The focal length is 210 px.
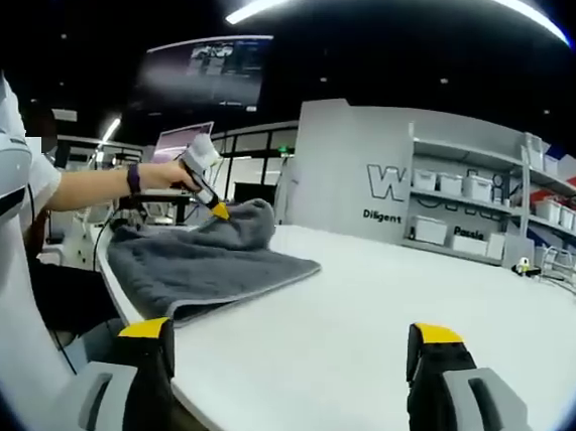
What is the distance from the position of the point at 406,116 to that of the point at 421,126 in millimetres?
268

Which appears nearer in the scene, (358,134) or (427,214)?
(427,214)

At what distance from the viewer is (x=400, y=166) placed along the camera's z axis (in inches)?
101.18

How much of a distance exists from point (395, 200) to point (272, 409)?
290.3cm

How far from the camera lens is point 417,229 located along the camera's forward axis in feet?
6.86

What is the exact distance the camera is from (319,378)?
13.3 centimetres

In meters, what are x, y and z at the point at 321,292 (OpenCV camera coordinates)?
(0.054, 0.123, 0.324)

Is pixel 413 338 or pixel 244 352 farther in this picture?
pixel 244 352

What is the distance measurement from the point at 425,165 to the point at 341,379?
295.3 cm

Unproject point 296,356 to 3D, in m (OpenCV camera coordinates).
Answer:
(0.008, 0.126, 0.160)

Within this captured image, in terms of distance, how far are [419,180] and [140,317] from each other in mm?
2533

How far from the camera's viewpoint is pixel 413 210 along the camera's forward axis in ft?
8.03

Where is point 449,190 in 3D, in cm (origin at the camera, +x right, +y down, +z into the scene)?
(176.6, -29.7, 184.4)

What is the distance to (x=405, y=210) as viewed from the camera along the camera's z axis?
6.493 ft

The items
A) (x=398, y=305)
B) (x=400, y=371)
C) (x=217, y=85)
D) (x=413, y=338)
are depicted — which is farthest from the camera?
(x=217, y=85)

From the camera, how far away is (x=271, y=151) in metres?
4.34

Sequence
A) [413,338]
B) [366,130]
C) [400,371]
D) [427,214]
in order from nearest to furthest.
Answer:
1. [413,338]
2. [400,371]
3. [427,214]
4. [366,130]

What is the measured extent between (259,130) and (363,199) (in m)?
2.92

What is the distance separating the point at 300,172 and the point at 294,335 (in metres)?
3.12

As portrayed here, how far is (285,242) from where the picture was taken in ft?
2.47

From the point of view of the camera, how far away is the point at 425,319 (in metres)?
0.24

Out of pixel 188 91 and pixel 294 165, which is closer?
pixel 188 91

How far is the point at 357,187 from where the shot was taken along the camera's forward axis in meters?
2.85
